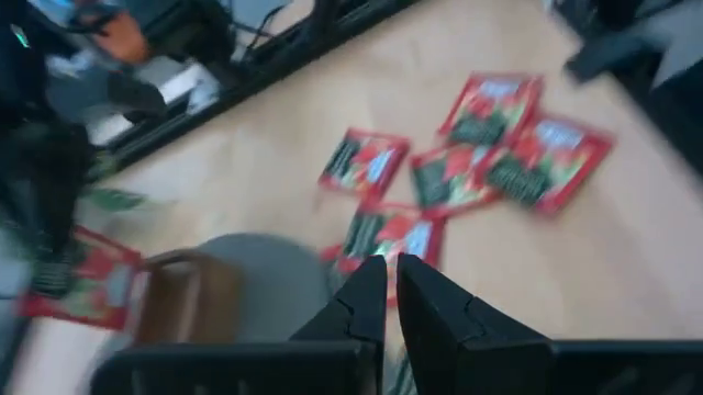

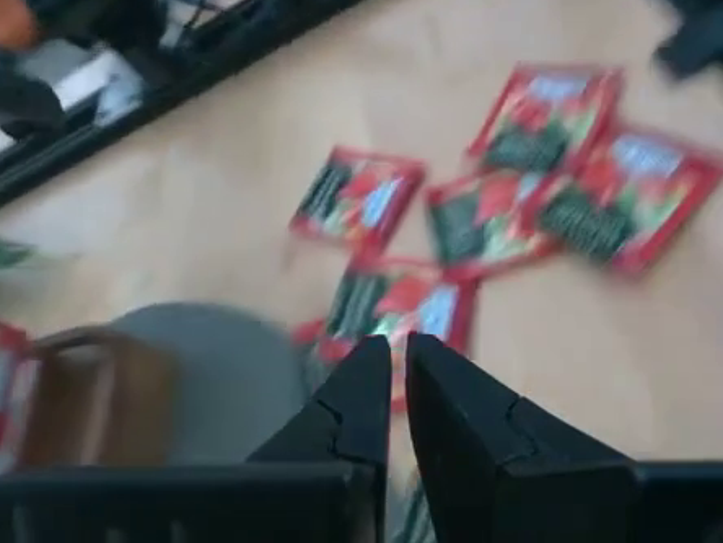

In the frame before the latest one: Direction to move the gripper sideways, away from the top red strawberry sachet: left.
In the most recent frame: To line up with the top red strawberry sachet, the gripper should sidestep right.
